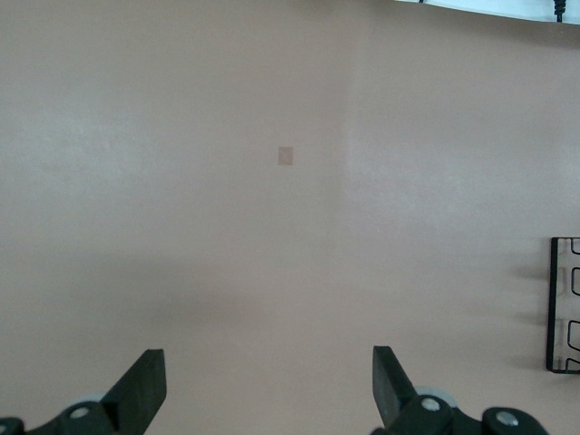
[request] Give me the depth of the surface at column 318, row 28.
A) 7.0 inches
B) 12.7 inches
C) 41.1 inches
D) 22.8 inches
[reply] D) 22.8 inches
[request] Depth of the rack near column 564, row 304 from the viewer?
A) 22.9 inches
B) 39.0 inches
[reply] A) 22.9 inches
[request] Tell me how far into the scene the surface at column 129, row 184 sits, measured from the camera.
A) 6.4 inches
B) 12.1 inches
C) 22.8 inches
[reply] C) 22.8 inches
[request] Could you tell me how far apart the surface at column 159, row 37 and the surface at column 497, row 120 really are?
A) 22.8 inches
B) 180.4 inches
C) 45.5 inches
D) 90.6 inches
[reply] A) 22.8 inches
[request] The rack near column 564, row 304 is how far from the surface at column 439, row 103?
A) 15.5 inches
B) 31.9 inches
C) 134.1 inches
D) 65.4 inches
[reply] A) 15.5 inches
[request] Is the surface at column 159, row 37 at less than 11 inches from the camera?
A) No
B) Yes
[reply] A) No
